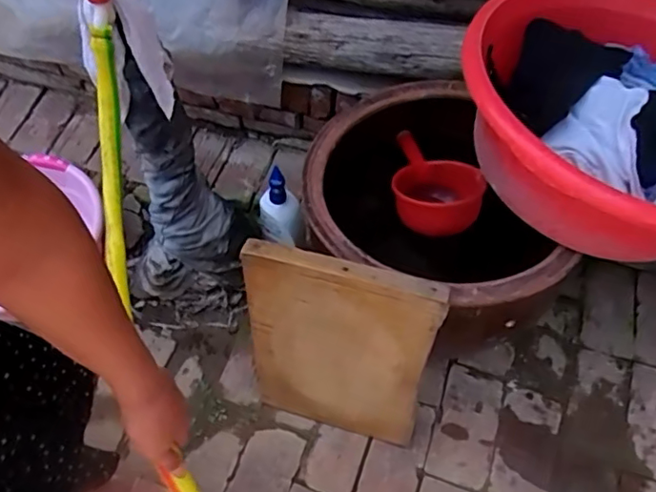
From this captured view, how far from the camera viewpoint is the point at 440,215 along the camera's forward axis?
3.433 ft

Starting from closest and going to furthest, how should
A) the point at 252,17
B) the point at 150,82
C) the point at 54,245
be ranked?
the point at 54,245 → the point at 150,82 → the point at 252,17

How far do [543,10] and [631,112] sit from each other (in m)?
0.298

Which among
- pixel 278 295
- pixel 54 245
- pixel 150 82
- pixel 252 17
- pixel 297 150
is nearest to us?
pixel 54 245

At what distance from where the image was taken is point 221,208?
1.210 m

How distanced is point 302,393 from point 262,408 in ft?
0.502

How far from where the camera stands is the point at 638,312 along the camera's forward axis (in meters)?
1.342

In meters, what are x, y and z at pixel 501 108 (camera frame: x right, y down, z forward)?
(0.234, -0.187, 0.776)

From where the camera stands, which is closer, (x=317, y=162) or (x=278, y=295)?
(x=278, y=295)

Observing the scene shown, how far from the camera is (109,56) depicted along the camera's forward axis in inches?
28.98

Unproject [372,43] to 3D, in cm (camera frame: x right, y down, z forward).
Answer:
(9.7, -44.3, 125.3)

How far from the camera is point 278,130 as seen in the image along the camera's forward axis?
5.315 feet

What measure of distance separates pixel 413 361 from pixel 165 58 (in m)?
0.613

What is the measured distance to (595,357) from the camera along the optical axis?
129.2cm

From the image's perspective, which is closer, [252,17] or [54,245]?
[54,245]

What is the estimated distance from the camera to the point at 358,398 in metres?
1.084

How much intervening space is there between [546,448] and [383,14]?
100.3 cm

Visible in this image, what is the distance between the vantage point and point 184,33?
1.335m

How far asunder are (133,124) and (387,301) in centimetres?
48.7

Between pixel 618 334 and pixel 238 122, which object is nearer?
pixel 618 334

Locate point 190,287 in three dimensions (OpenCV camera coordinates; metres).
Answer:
(-0.311, 0.094, 1.293)

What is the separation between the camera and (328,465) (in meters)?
1.161

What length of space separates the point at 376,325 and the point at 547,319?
61.4 centimetres
